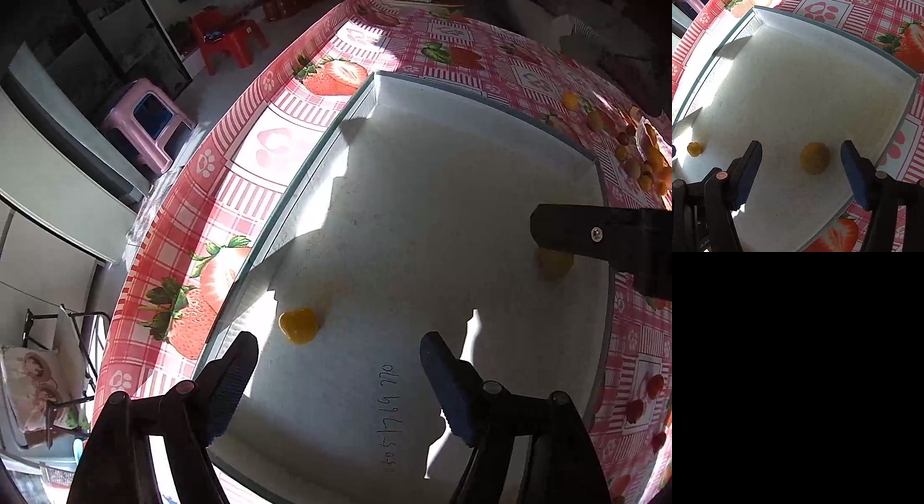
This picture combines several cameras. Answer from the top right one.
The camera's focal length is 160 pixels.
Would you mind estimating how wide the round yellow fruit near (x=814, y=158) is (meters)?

0.024 m

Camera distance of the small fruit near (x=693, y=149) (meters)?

0.165 m

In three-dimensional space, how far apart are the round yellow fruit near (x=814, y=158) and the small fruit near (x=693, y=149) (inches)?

6.1 in

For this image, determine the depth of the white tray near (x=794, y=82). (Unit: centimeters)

16.5 cm

